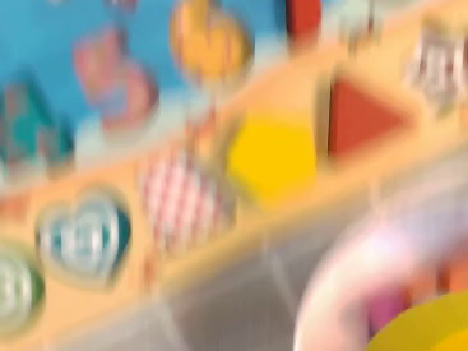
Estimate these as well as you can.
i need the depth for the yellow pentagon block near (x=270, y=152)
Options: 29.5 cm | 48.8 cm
29.5 cm
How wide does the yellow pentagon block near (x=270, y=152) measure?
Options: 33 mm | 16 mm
33 mm
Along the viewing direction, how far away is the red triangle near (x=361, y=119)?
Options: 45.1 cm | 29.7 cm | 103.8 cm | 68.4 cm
29.7 cm
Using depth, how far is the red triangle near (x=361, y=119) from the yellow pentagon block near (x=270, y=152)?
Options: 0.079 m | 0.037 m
0.037 m
